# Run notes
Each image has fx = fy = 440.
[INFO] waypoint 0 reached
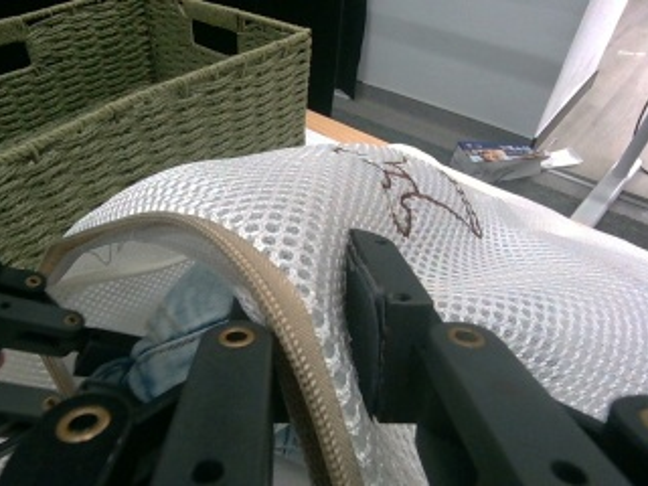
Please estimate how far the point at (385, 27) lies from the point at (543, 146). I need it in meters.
0.70

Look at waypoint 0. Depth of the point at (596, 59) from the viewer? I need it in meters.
1.77

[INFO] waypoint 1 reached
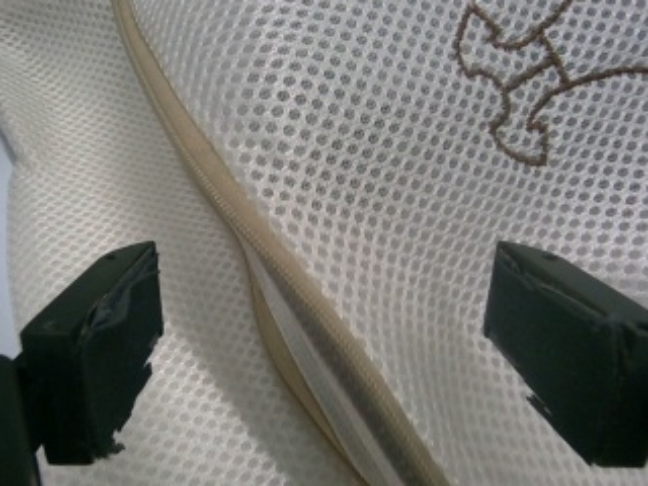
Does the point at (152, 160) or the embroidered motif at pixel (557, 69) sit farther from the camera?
point at (152, 160)

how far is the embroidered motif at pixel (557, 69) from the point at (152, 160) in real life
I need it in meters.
0.15

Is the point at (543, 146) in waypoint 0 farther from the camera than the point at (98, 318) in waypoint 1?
Yes.

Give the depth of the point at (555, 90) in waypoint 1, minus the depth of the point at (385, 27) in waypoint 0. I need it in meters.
-1.46

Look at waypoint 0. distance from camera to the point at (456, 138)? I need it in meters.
1.60

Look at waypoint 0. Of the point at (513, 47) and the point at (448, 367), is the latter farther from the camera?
No.

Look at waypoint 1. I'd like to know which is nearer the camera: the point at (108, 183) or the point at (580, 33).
point at (580, 33)

